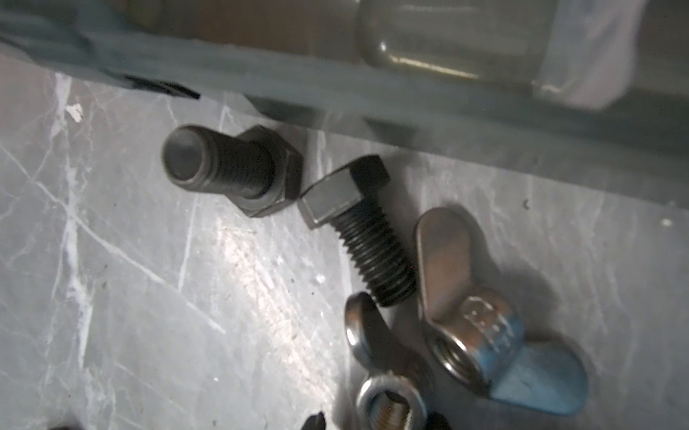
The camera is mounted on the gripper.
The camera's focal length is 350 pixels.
Question: Nearer to camera: the silver wing nut seen at (391, 417), or the spot at (29, 140)?
Answer: silver wing nut seen at (391, 417)

Question: Verify: the spot at (55, 290) has smaller depth from the camera than the spot at (409, 409).
Answer: No.

Question: Depth estimate for the spot at (383, 44), please. [mm] Leave out the unit.
Answer: 96

